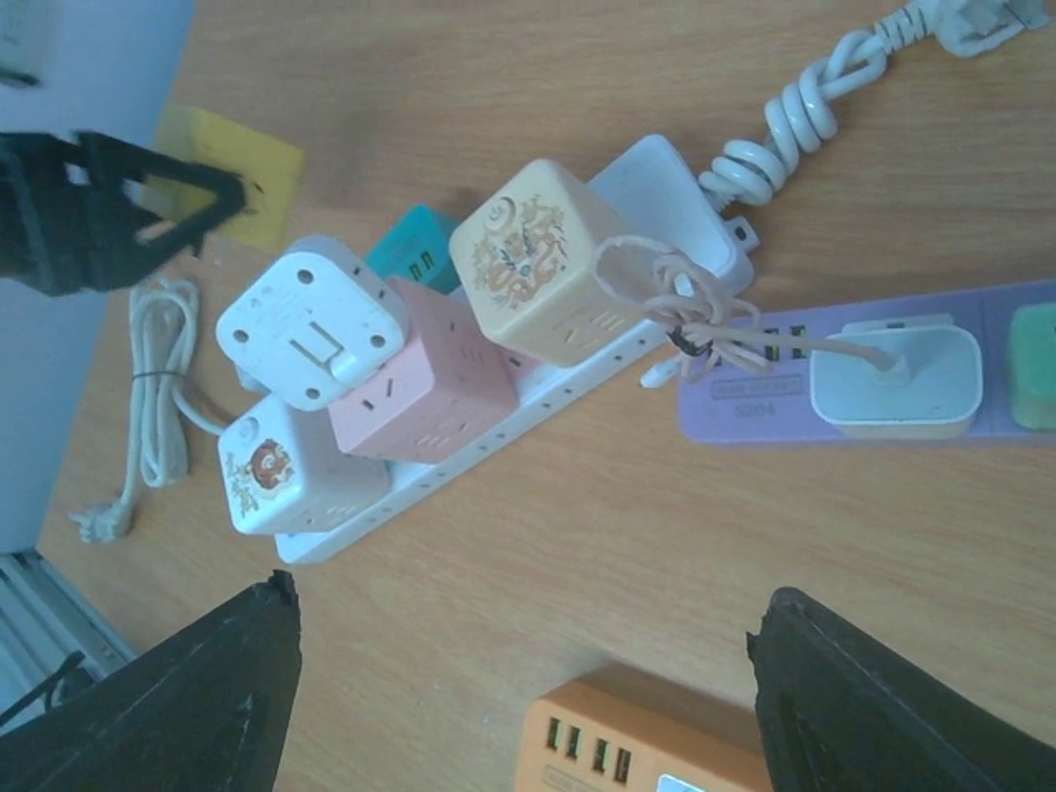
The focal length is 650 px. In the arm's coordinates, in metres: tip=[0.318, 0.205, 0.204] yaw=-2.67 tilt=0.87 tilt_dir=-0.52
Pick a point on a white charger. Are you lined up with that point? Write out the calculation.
White charger: at (900, 377)
Going straight down, the gripper lands at: (796, 577)
Offset right in the image ≈ 0.047 m
Offset up in the image ≈ 0.056 m
Image right, in the arm's axes = (cos(yaw), sin(yaw)) = (cos(-2.67), sin(-2.67)) = (-0.891, -0.454)
Image up, in the arm's axes = (-sin(yaw), cos(yaw)) = (0.454, -0.891)
Move = offset right · image right + offset up · image up = 0.047 · (-0.891, -0.454) + 0.056 · (0.454, -0.891) = (-0.016, -0.071) m
Goal = tip + move = (0.318, 0.205) + (-0.016, -0.071) = (0.302, 0.134) m
Distance to move = √((-0.016)² + (-0.071)²) = 0.073 m
Lined up (within 0.02 m)? 0.073 ≥ 0.02, so no
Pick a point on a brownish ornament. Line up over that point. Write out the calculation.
Brownish ornament: at (537, 258)
Going straight down, the gripper lands at: (796, 577)
Offset right in the image ≈ -0.061 m
Offset up in the image ≈ 0.112 m
Image right, in the arm's axes = (cos(yaw), sin(yaw)) = (cos(-2.67), sin(-2.67)) = (-0.891, -0.454)
Image up, in the arm's axes = (-sin(yaw), cos(yaw)) = (0.454, -0.891)
Move = offset right · image right + offset up · image up = -0.061 · (-0.891, -0.454) + 0.112 · (0.454, -0.891) = (0.105, -0.072) m
Goal = tip + move = (0.318, 0.205) + (0.105, -0.072) = (0.423, 0.133) m
Distance to move = √(0.105² + (-0.072)²) = 0.127 m
Lined up already (within 0.02 m)? 0.127 ≥ 0.02, so no
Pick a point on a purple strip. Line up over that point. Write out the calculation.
Purple strip: at (776, 406)
Going straight down, the gripper lands at: (796, 577)
Offset right in the image ≈ 0.004 m
Offset up in the image ≈ 0.061 m
Image right, in the arm's axes = (cos(yaw), sin(yaw)) = (cos(-2.67), sin(-2.67)) = (-0.891, -0.454)
Image up, in the arm's axes = (-sin(yaw), cos(yaw)) = (0.454, -0.891)
Move = offset right · image right + offset up · image up = 0.004 · (-0.891, -0.454) + 0.061 · (0.454, -0.891) = (0.024, -0.056) m
Goal = tip + move = (0.318, 0.205) + (0.024, -0.056) = (0.342, 0.149) m
Distance to move = √(0.024² + (-0.056)²) = 0.061 m
Lined up already (within 0.02 m)? 0.061 ≥ 0.02, so no
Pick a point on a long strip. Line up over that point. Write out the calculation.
Long strip: at (431, 476)
Going straight down, the gripper lands at: (796, 577)
Offset right in the image ≈ -0.167 m
Offset up in the image ≈ 0.046 m
Image right, in the arm's axes = (cos(yaw), sin(yaw)) = (cos(-2.67), sin(-2.67)) = (-0.891, -0.454)
Image up, in the arm's axes = (-sin(yaw), cos(yaw)) = (0.454, -0.891)
Move = offset right · image right + offset up · image up = -0.167 · (-0.891, -0.454) + 0.046 · (0.454, -0.891) = (0.170, 0.035) m
Goal = tip + move = (0.318, 0.205) + (0.170, 0.035) = (0.488, 0.240) m
Distance to move = √(0.170² + 0.035²) = 0.174 m
Lined up already (within 0.02 m)? 0.174 ≥ 0.02, so no
